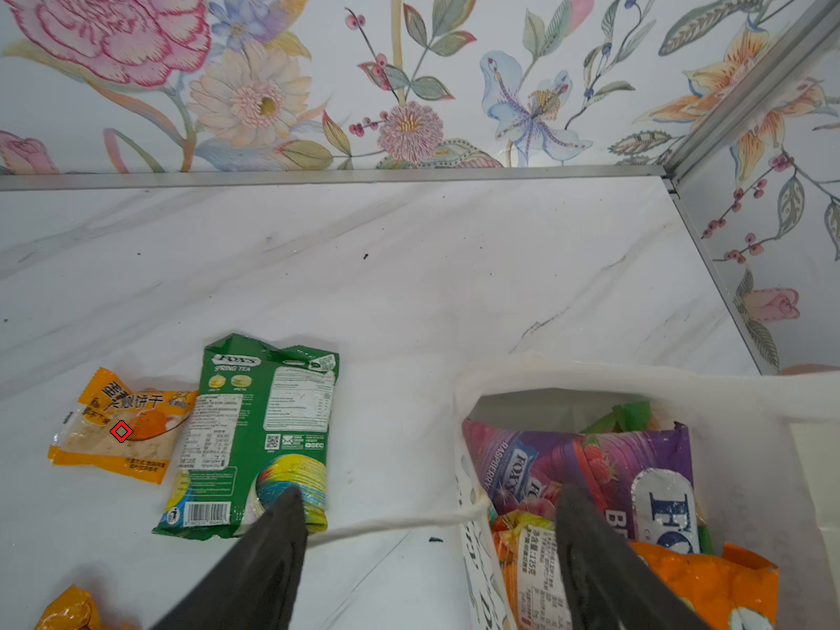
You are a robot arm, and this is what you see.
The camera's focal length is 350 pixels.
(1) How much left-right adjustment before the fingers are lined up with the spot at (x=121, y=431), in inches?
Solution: Left 10.4 inches.
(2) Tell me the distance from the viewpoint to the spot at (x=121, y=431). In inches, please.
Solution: 12.0 inches.
